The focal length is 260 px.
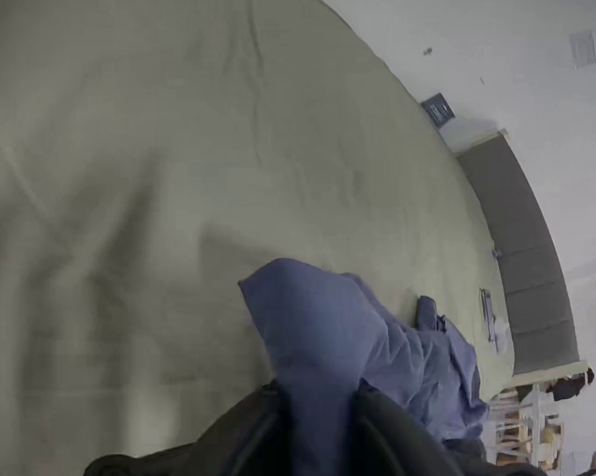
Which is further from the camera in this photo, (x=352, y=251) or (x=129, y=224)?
(x=352, y=251)

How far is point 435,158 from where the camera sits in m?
0.730

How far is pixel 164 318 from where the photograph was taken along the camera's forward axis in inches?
4.65

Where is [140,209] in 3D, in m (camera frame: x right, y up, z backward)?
(-0.086, 0.017, -0.128)

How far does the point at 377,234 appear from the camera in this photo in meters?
0.290

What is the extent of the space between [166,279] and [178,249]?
1.8 cm

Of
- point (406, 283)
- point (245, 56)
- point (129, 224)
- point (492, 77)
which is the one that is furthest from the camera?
point (492, 77)

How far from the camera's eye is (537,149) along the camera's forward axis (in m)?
1.126

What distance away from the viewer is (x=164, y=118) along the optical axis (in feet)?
0.502

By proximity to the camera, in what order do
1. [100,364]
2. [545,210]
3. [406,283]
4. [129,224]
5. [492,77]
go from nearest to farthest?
[100,364] → [129,224] → [406,283] → [492,77] → [545,210]

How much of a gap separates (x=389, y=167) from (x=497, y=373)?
72.6cm

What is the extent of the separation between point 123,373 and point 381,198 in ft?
1.062

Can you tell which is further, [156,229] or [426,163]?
[426,163]

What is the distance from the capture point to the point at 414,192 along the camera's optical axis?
442 millimetres

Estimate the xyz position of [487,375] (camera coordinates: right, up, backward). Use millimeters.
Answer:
(501, -357, -506)

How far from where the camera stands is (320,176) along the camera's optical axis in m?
0.249

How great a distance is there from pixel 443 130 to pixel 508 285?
33.42 inches

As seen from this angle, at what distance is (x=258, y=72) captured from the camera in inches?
9.38

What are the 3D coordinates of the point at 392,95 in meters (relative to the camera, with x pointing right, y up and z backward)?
(0.252, 0.407, -0.642)

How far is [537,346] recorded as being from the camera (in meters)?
0.635

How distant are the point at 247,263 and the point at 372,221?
177 mm

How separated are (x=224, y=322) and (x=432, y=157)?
77.0 cm
